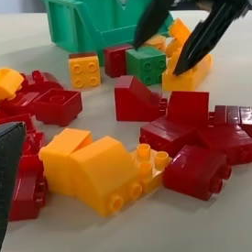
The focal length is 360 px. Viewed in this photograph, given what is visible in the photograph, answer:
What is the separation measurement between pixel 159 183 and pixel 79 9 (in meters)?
0.264

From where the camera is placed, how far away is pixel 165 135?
0.259 m

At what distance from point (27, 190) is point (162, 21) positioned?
0.220m

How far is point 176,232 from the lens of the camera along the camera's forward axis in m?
0.201

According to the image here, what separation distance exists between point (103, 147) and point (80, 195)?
3.4 centimetres

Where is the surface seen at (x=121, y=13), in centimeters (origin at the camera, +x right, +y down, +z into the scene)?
(-0.7, -17.5, 55.4)

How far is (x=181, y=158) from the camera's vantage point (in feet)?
0.766

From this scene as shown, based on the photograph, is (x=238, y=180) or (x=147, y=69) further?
(x=147, y=69)

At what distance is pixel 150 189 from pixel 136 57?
0.589ft

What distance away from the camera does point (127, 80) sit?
309 millimetres

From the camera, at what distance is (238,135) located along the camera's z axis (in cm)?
25.5

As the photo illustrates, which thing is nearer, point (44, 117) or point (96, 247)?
point (96, 247)

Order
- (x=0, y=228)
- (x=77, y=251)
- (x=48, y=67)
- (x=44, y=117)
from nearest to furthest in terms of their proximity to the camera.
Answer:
(x=0, y=228)
(x=77, y=251)
(x=44, y=117)
(x=48, y=67)

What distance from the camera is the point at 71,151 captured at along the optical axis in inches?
8.75

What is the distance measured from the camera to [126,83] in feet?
1.004

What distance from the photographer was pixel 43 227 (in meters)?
0.209

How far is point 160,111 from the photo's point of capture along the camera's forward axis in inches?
11.94

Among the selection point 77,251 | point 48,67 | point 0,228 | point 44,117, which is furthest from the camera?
point 48,67

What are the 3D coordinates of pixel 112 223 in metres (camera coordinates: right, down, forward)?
(-0.008, 0.056, 0.210)

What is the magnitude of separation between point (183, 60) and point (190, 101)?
67 millimetres

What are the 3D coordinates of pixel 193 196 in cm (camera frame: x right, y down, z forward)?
(4.2, 4.3, 22.3)

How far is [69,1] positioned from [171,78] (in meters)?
0.178

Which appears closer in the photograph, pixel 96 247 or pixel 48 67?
pixel 96 247
